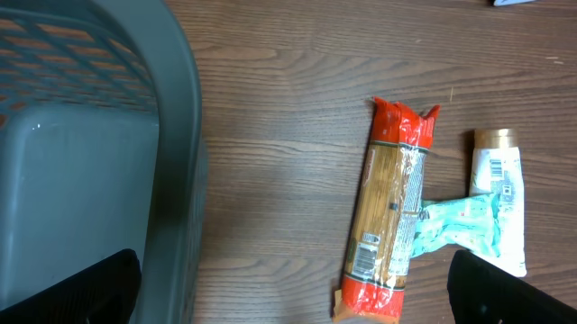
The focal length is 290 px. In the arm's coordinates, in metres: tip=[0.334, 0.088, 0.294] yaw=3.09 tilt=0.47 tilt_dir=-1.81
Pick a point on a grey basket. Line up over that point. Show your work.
Grey basket: pixel (103, 149)
Going straight down, the gripper lands at: (267, 188)
Error right in the image ≈ -0.203 m
Error up in the image ≈ 0.049 m
Image right, in the arm's axes = (cos(yaw), sin(yaw)) = (cos(3.09), sin(3.09)) = (-0.999, 0.052)
Image up, in the arm's axes = (-sin(yaw), cos(yaw)) = (-0.052, -0.999)
Move = error right × image right + error up × image up = -0.203 × (-0.999, 0.052) + 0.049 × (-0.052, -0.999) = (0.200, -0.060) m
New position = tip + move = (0.334, 0.088) + (0.200, -0.060) = (0.534, 0.028) m
Distance to move = √(0.200² + (-0.060)²) = 0.209 m
Lined up to begin with (within 0.02 m)? 0.209 ≥ 0.02, so no
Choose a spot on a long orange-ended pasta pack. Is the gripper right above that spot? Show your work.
Long orange-ended pasta pack: pixel (370, 296)
Going straight down, the gripper lands at: (267, 188)
Error right in the image ≈ 0.132 m
Error up in the image ≈ -0.137 m
Image right, in the arm's axes = (cos(yaw), sin(yaw)) = (cos(3.09), sin(3.09)) = (-0.999, 0.052)
Image up, in the arm's axes = (-sin(yaw), cos(yaw)) = (-0.052, -0.999)
Move = error right × image right + error up × image up = 0.132 × (-0.999, 0.052) + (-0.137) × (-0.052, -0.999) = (-0.125, 0.144) m
New position = tip + move = (0.334, 0.088) + (-0.125, 0.144) = (0.209, 0.232) m
Distance to move = √((-0.125)² + 0.144²) = 0.191 m
Lined up (within 0.02 m)? 0.191 ≥ 0.02, so no
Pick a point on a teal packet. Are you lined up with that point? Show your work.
Teal packet: pixel (460, 220)
Going straight down, the gripper lands at: (267, 188)
Error right in the image ≈ 0.254 m
Error up in the image ≈ -0.040 m
Image right, in the arm's axes = (cos(yaw), sin(yaw)) = (cos(3.09), sin(3.09)) = (-0.999, 0.052)
Image up, in the arm's axes = (-sin(yaw), cos(yaw)) = (-0.052, -0.999)
Move = error right × image right + error up × image up = 0.254 × (-0.999, 0.052) + (-0.040) × (-0.052, -0.999) = (-0.252, 0.053) m
New position = tip + move = (0.334, 0.088) + (-0.252, 0.053) = (0.082, 0.141) m
Distance to move = √((-0.252)² + 0.053²) = 0.258 m
Lined up (within 0.02 m)? 0.258 ≥ 0.02, so no
